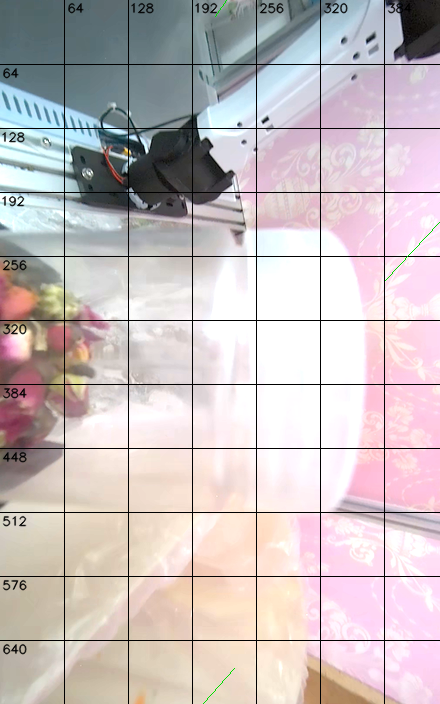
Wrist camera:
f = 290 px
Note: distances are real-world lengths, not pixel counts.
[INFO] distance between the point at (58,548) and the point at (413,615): 27 inches
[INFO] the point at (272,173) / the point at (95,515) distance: 29 inches
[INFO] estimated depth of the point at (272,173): 26 inches
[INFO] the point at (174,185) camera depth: 16 inches
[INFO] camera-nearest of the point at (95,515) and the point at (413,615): The point at (95,515)
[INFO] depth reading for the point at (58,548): 5 inches
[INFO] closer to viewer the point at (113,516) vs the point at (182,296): The point at (182,296)
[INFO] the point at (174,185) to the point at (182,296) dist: 17 inches
